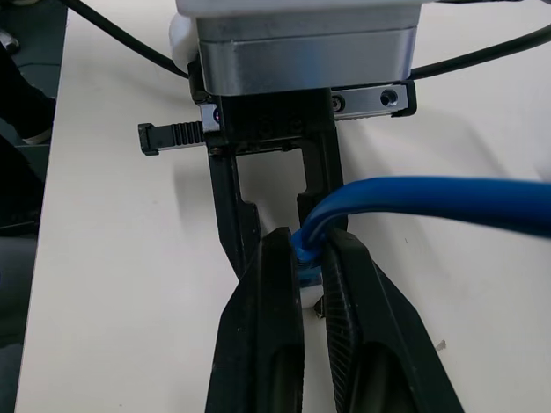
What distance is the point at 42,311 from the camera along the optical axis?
0.493ft

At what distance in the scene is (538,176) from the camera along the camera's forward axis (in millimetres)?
188

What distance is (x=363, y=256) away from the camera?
77 millimetres

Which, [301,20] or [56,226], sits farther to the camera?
[56,226]

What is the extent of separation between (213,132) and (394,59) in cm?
6.1

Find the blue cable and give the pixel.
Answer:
(432, 198)

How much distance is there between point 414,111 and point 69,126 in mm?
180

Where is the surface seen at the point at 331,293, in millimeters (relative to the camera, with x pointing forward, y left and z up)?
(77, -12, -19)

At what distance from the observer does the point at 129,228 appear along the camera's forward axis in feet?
0.55

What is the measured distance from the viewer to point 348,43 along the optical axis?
8.0cm

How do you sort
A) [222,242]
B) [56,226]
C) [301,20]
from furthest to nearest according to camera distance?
[56,226] > [222,242] > [301,20]

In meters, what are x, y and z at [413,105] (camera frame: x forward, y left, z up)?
(0.129, -0.051, 0.038)

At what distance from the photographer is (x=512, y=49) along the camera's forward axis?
0.549ft

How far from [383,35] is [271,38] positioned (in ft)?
0.09

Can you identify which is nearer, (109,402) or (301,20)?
(301,20)

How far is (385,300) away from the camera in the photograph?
0.07 m

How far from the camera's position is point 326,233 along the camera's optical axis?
85mm

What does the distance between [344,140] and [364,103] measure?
0.235 feet
